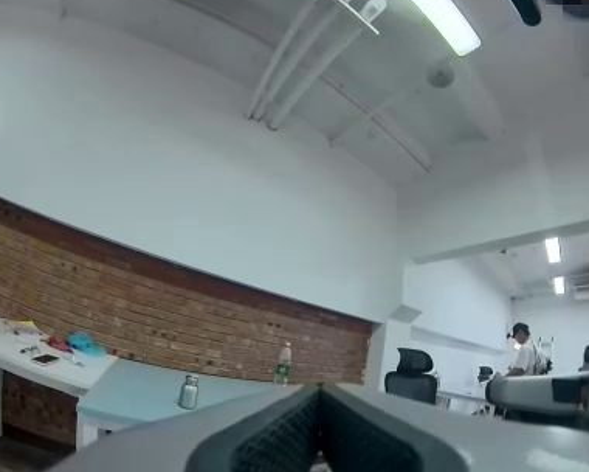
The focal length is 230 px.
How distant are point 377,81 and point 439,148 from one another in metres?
1.023

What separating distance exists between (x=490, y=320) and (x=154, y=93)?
19.018ft

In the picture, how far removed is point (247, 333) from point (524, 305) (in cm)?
633.1

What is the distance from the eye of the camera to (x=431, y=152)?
231.1cm

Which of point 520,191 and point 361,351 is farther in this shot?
point 361,351

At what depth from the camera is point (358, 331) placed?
201.4 cm

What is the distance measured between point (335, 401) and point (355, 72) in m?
2.258

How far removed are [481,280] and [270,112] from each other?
434.1cm

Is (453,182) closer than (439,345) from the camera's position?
Yes

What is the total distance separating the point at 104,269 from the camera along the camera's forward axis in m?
1.227

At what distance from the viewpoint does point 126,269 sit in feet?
4.236

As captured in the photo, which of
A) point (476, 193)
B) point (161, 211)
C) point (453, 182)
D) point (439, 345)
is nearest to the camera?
point (161, 211)

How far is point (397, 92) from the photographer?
5.521 feet

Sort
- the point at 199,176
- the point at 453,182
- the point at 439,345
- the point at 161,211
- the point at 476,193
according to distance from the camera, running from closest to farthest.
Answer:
1. the point at 161,211
2. the point at 199,176
3. the point at 476,193
4. the point at 453,182
5. the point at 439,345

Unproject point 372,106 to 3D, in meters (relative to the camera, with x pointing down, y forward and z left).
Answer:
(-1.180, 1.957, -0.669)

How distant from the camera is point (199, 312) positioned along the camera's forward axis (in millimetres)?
1431

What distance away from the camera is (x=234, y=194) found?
164.5 cm

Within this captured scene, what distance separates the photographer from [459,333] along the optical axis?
2.700 m

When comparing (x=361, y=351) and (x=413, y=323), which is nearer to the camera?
(x=361, y=351)

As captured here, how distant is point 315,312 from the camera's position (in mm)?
1848

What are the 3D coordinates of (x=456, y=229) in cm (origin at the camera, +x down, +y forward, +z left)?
(-10.5, 182.3, -142.8)

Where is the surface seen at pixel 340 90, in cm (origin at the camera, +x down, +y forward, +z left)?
(-122.7, 184.5, -35.6)

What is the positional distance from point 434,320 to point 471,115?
226.4cm
